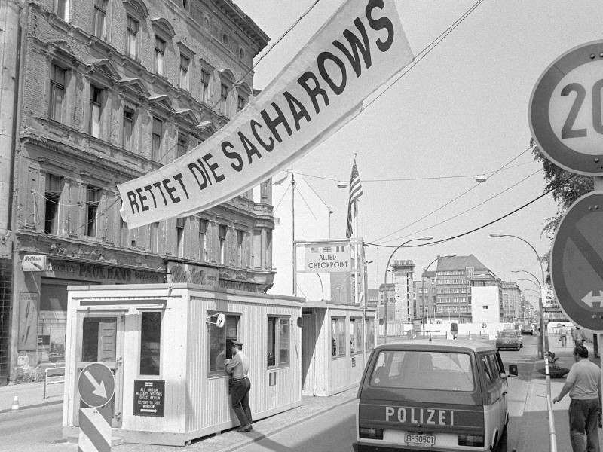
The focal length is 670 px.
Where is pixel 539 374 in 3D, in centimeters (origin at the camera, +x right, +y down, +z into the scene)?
(1036, 645, 2933)

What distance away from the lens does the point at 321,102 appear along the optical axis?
21.3 feet

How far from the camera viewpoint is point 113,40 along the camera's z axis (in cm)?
2969

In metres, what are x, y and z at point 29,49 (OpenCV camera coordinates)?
(-9.92, -6.44, 24.52)

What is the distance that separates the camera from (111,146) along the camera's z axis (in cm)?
2908

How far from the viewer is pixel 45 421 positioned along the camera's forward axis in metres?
15.2

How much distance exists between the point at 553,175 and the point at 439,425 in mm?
18147

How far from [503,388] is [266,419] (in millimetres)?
6296

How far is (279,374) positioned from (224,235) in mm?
24439

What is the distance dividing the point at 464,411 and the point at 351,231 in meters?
27.4

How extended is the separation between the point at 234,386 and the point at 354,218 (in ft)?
75.2

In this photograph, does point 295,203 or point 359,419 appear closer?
point 359,419

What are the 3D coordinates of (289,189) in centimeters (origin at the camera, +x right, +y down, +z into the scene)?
(-134, -393, 7238)

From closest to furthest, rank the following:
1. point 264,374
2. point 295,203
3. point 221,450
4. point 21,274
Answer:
point 221,450
point 264,374
point 21,274
point 295,203

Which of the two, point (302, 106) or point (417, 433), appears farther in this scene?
point (417, 433)

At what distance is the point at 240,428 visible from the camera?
13391 millimetres

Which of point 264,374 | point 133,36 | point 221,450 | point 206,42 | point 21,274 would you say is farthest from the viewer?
point 206,42

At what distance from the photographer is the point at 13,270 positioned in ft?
76.9

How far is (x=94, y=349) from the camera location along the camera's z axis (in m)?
12.5

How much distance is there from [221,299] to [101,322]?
228 centimetres

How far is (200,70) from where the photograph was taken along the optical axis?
37.9m

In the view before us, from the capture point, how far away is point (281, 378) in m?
16.0
